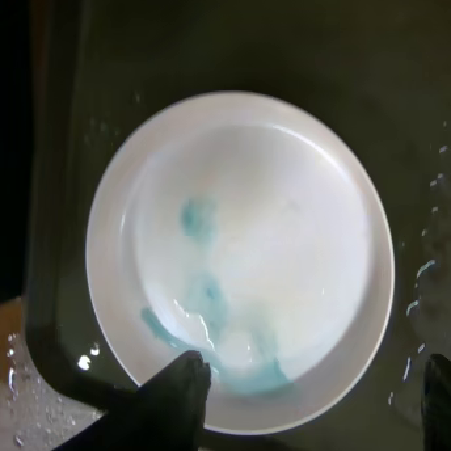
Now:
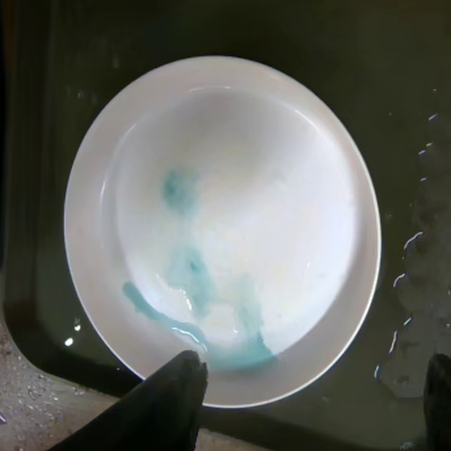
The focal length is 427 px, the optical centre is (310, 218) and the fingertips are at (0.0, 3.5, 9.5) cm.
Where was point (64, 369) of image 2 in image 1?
[83, 392]
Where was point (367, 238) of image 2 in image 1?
[381, 267]
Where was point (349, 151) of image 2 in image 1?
[362, 182]
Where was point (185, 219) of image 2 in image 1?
[202, 247]
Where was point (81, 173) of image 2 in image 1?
[103, 203]
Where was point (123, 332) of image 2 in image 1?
[141, 356]
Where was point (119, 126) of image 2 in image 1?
[141, 157]
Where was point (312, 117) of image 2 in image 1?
[326, 149]
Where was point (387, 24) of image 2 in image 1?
[397, 61]
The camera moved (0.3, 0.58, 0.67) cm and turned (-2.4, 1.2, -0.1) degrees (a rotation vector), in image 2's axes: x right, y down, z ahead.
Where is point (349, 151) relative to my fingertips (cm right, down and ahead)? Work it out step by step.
Same point in image 1: (362, 182)
Lens distortion: small
Without the rotation = (362, 182) rotated by (2.4, -1.2, 0.1) degrees = (353, 164)
Disparity in y = 164 - 151 = 13 px
Pixels from centre = 164 - 218 = -54 px
Depth = (focal length * move down - pixels from centre * move ahead) / disparity = (427 * 0.58 - (-54) * 0.67) / 13 = (247.66 - (-36.18)) / 13 = 283.84 / 13 = 21.8 cm
Right of the camera = (x - centre x) * depth / focal length = (349 - 310) * 21.8 / 427 = 2.0 cm
Down from the camera = (y - centre y) * depth / focal length = (151 - 218) * 21.8 / 427 = -3.4 cm
Offset = (right, down, depth) - fingertips = (2.0, -3.4, 21.8) - (0.0, 3.5, 9.5) = (2.0, -6.9, 12.3) cm
Between the fingers? no
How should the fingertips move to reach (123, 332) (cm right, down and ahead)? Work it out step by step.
Same point in image 1: (141, 356)
Lens distortion: small, but the parallax is too slight for a reliable depth
Depth ~ 25.8 cm
Right of the camera = (x - centre x) * depth / focal length = (123 - 310) * 25.8 / 427 = -11.3 cm
Down from the camera = (y - centre y) * depth / focal length = (332 - 218) * 25.8 / 427 = 6.9 cm
Offset = (right, down, depth) - fingertips = (-11.3, 6.9, 25.8) - (0.0, 3.5, 9.5) = (-11.3, 3.4, 16.3) cm
Between the fingers? no
